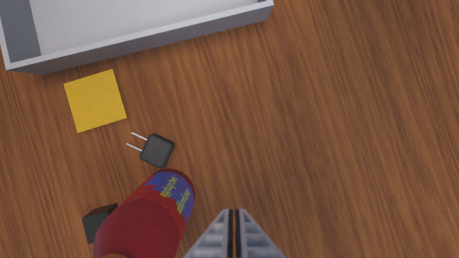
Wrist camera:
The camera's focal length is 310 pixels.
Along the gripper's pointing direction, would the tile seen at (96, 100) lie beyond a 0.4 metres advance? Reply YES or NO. NO.
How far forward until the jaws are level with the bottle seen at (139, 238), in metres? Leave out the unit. 0.033
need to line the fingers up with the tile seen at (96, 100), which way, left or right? left
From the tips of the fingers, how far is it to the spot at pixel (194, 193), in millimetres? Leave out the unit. 177
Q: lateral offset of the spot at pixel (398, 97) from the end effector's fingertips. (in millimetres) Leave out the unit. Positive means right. 181
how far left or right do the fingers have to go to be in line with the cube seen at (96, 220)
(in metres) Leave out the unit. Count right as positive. -0.137
